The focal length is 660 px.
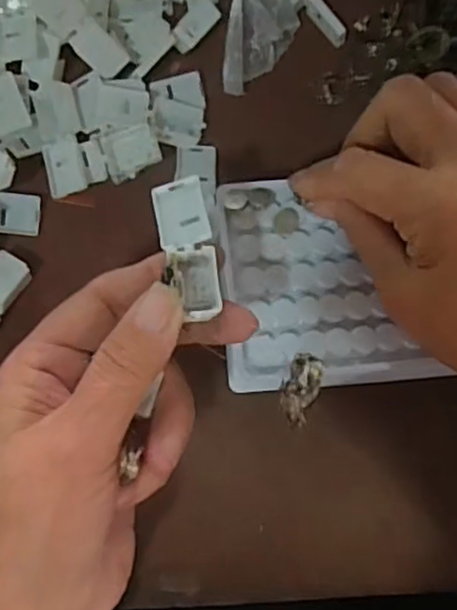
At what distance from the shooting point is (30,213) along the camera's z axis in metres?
0.33

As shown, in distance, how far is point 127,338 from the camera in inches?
8.93

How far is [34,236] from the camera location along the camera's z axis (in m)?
0.33

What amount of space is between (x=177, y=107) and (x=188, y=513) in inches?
7.97

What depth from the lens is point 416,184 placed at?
0.24 m

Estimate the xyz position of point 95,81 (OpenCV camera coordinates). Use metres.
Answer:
(-0.067, -0.112, 0.335)

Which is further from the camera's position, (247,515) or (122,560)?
(247,515)

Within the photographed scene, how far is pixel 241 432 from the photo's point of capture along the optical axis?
1.045 feet

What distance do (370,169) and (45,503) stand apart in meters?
0.17

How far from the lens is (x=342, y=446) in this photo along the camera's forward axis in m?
0.32

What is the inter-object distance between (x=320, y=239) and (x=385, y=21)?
0.453 feet

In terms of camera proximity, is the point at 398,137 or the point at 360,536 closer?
the point at 398,137

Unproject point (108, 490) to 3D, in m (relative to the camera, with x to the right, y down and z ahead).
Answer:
(-0.040, 0.062, 0.219)

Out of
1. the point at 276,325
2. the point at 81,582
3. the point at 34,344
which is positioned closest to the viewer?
the point at 81,582

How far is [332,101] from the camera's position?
1.160 ft

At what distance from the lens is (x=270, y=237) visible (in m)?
0.31

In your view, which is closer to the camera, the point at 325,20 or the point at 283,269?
the point at 283,269

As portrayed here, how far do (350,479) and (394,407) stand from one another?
0.138ft

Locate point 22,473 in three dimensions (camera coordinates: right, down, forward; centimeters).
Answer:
(-6.7, 5.4, 21.0)

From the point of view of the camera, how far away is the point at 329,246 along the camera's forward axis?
0.31 metres

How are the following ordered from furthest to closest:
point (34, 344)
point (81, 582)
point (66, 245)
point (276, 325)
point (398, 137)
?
point (66, 245) > point (276, 325) > point (398, 137) > point (34, 344) > point (81, 582)

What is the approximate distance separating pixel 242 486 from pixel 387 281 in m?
0.12

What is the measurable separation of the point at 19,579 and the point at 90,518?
0.03 m
